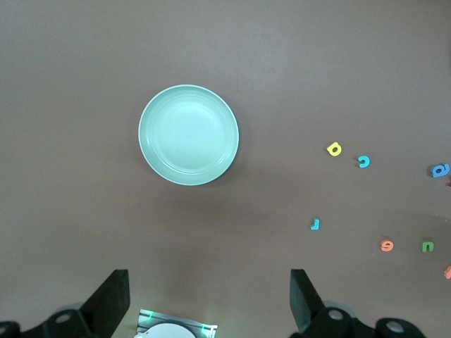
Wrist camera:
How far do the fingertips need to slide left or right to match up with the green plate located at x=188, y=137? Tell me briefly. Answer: Estimate: 7.0 centimeters left.
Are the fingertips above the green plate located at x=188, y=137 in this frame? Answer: No.
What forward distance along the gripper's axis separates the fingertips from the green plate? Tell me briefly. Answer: The green plate: 39.9 centimeters.
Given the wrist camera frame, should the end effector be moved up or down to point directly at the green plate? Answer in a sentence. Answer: I'd say up.
